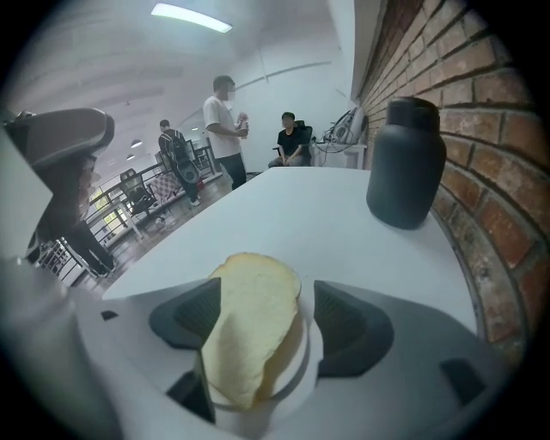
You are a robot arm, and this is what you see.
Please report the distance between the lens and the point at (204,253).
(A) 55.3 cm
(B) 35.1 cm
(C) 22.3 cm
(C) 22.3 cm
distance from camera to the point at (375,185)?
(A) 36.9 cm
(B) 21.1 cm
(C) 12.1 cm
(B) 21.1 cm
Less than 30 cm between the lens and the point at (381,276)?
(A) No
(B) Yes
(B) Yes
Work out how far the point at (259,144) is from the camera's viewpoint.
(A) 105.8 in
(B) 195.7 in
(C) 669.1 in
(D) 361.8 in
(A) 105.8 in
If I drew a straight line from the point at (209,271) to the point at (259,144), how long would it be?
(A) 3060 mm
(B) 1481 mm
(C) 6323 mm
(A) 3060 mm
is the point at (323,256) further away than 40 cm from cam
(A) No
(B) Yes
(A) No
